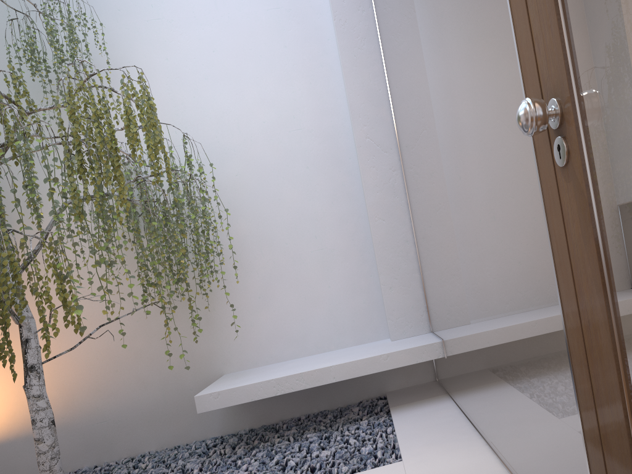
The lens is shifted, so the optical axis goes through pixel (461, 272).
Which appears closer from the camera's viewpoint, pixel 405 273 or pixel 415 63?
pixel 415 63

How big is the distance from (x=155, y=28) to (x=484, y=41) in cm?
324

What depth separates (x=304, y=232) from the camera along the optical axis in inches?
147

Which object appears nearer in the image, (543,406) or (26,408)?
(543,406)

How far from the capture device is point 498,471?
2.07 metres

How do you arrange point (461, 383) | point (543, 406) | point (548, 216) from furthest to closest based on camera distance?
1. point (461, 383)
2. point (543, 406)
3. point (548, 216)

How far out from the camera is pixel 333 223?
12.4 feet

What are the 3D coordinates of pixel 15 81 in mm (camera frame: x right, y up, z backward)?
(-2071, 874, -2385)

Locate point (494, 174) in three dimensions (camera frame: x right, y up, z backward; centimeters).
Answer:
(9, 29, -153)

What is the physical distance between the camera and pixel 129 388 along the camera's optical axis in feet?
11.5

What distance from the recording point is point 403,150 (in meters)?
3.48

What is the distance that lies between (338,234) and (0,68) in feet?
7.88

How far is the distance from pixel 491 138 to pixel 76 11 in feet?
11.8

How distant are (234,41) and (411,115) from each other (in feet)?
5.67

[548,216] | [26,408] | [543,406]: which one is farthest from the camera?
[26,408]

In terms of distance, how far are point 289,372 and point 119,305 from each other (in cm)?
136

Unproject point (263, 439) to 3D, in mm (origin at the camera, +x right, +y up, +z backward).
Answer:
(-1255, -1075, -3327)

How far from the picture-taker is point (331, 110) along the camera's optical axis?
378 centimetres

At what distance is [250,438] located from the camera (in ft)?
11.2

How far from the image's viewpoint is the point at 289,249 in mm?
3714

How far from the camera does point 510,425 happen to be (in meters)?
1.89

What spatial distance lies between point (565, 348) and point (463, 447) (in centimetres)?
137
